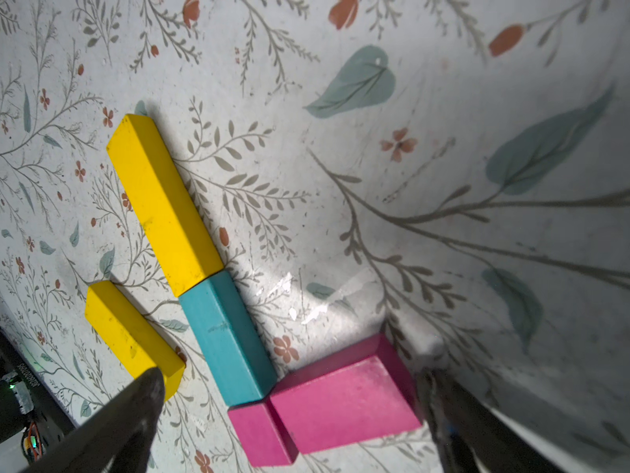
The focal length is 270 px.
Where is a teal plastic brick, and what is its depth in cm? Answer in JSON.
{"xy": [226, 335], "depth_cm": 13.0}
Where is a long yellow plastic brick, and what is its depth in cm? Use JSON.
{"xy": [163, 205], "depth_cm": 13.5}
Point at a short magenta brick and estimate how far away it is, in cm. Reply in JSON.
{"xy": [259, 434], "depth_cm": 13.1}
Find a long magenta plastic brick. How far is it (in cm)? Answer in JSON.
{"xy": [343, 403], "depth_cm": 10.6}
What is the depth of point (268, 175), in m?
0.12
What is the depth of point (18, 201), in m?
0.26
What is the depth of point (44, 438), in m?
0.29
